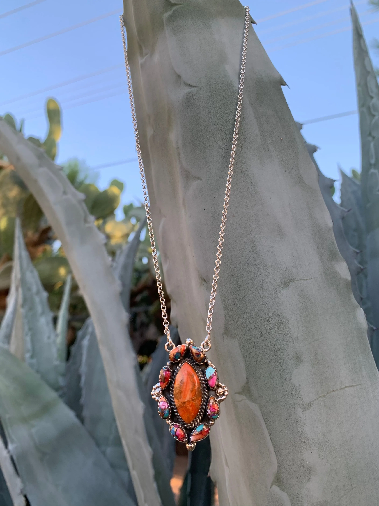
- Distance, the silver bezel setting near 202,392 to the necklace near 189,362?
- about 1.6 cm
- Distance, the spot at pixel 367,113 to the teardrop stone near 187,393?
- about 20.9 cm
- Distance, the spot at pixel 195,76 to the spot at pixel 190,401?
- about 14.6 cm
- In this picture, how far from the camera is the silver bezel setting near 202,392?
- about 25.5 cm
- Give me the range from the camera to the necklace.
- about 26.5 cm
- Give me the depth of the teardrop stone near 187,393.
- about 26.5 cm
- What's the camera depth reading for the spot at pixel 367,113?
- about 35.9 cm
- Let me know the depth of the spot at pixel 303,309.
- about 23.0 cm
